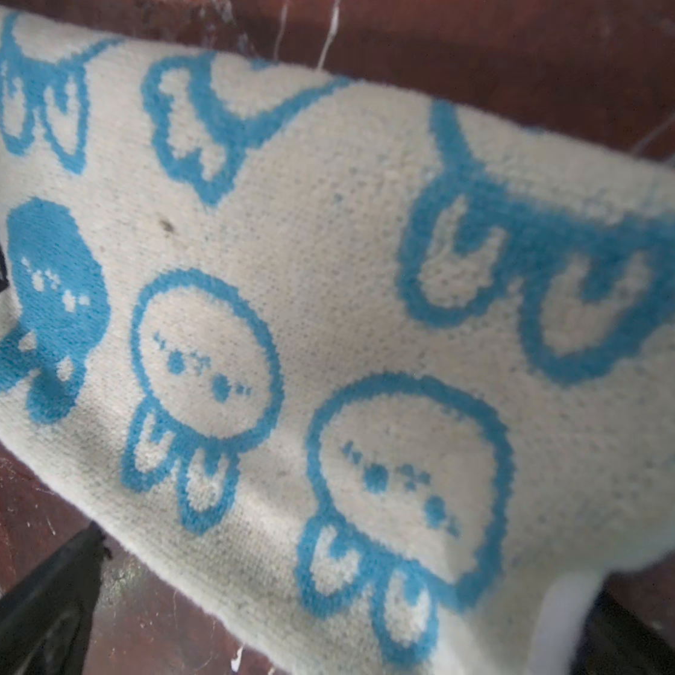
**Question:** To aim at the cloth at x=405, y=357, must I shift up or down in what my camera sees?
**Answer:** Up.

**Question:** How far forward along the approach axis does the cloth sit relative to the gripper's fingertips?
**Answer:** 0.6 cm.

